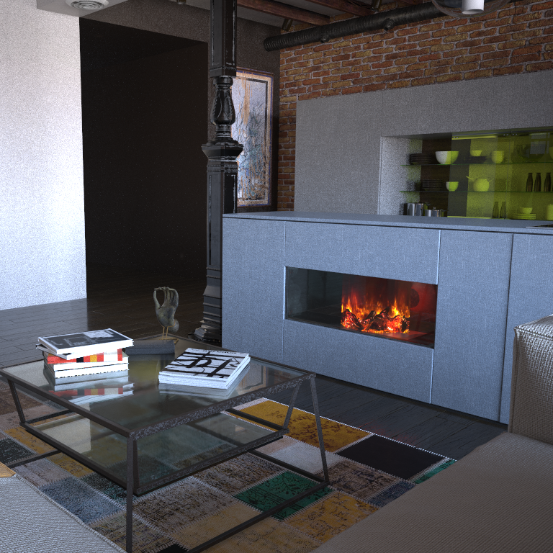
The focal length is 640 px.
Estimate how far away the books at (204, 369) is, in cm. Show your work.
Endpoints: (159, 381), (250, 357)
Actual span: about 30.9 cm
Span in the image = sqrt((250 - 159)^2 + (381 - 357)^2) = 94 px
Distance = focal length * actual span / span in the image = 640 * 30.9 / 94 = 210.4 cm
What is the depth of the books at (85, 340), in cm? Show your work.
Endpoints: (46, 348), (130, 337)
Actual span: about 28.4 cm
Span in the image = sqrt((130 - 46)^2 + (348 - 337)^2) = 85 px
Distance = focal length * actual span / span in the image = 640 * 28.4 / 85 = 213.8 cm
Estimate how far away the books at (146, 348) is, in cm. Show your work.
Endpoints: (124, 348), (174, 347)
Actual span: about 18.9 cm
Span in the image = sqrt((174 - 124)^2 + (348 - 347)^2) = 50 px
Distance = focal length * actual span / span in the image = 640 * 18.9 / 50 = 241.9 cm
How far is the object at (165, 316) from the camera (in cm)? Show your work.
Endpoints: (165, 286), (165, 339)
Actual span: about 20.6 cm
Span in the image = 339 - 286 = 53 px
Distance = focal length * actual span / span in the image = 640 * 20.6 / 53 = 248.8 cm
